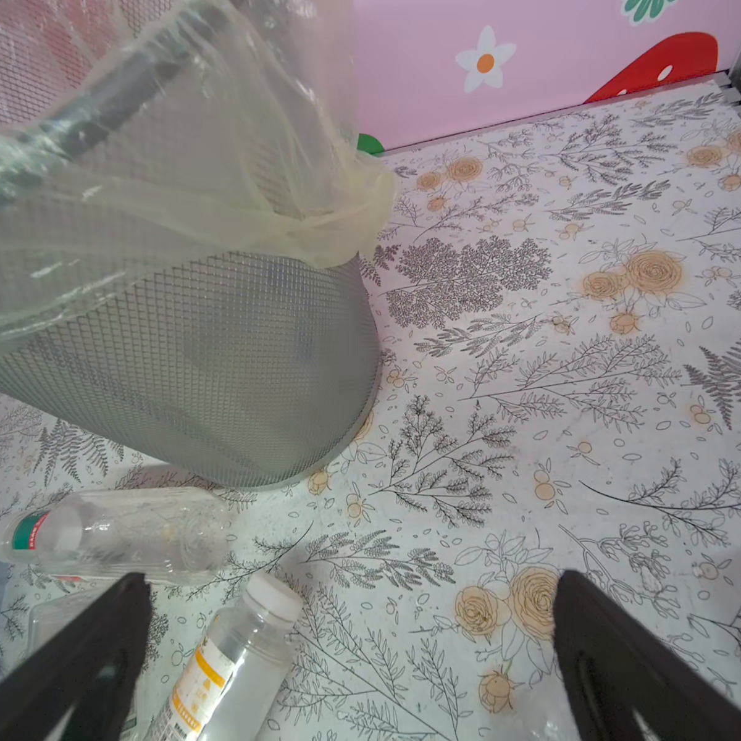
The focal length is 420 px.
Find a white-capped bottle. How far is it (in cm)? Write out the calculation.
Pixel: (241, 662)
Edges: (196, 650), (275, 697)
Size in pixels = sqrt((275 - 196)**2 + (697 - 650)**2) = 92 px
Physical size ~ 5.7 cm
Distance from the camera = focal length * physical size / size in pixels = 420 * 5.7 / 92 = 26.0 cm
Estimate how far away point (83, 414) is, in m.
0.209
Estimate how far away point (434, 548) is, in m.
0.299
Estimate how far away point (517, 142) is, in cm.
47.6
